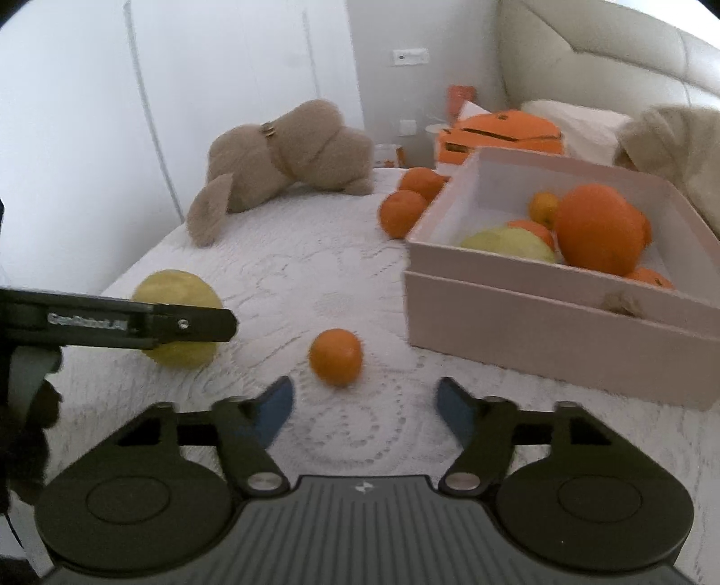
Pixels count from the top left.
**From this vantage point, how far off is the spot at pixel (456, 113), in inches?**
It's 53.2 in away.

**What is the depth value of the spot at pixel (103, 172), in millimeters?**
447 mm, roughly.

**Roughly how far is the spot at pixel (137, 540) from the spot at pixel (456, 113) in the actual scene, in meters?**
Straight line: 1.685 m.

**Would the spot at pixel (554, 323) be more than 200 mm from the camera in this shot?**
No.

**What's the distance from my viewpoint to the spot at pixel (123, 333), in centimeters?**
It's roughly 12.4 cm from the lens.

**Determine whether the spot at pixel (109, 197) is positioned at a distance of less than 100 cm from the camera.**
Yes.

